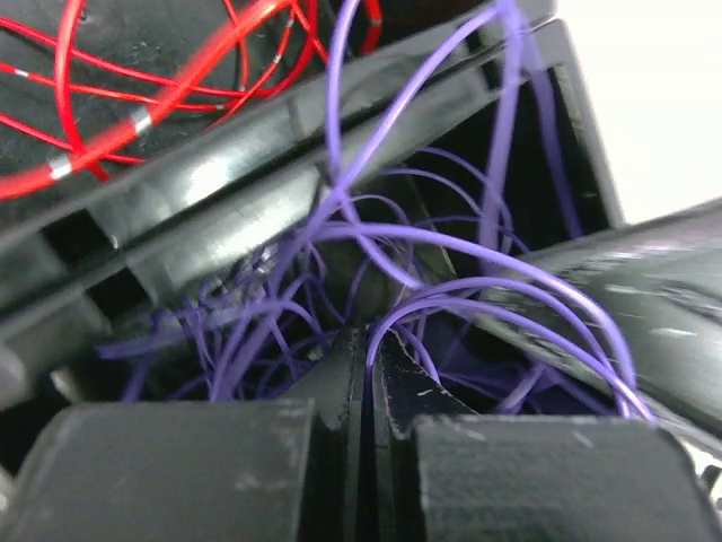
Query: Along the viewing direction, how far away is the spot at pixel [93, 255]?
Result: About 6.2 centimeters
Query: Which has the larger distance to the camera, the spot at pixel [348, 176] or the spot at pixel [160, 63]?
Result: The spot at pixel [160, 63]
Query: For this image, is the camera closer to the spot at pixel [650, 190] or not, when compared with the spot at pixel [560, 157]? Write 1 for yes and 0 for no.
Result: 0
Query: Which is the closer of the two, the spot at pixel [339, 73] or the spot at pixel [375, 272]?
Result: The spot at pixel [339, 73]
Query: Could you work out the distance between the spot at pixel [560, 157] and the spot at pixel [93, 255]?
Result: About 12.0 centimeters
